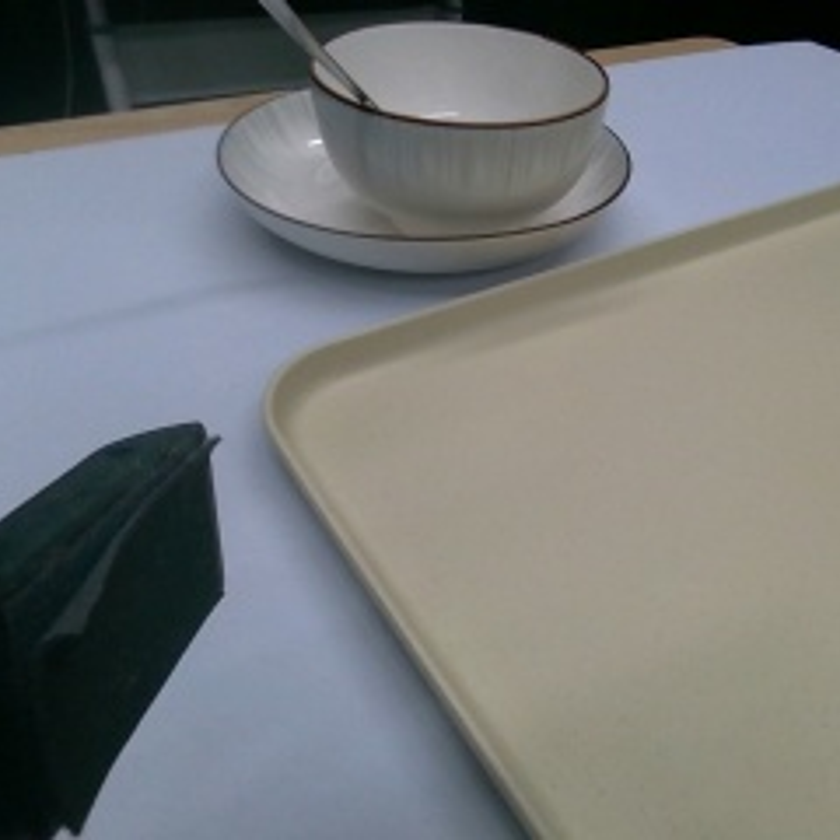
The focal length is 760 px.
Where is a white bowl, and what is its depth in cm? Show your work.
Position in the image: (470, 148)
Endpoints: (320, 120), (600, 120)
Size in pixels = 600 - 320 = 280 px
True size ≈ 10.2 cm
Distance = focal length · true size / size in pixels = 760 · 10.2 / 280 = 27.7 cm
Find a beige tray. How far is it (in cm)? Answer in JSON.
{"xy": [607, 456], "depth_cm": 24.0}
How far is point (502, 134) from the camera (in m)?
0.258
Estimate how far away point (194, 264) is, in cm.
31.3
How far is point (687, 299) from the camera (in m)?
0.310
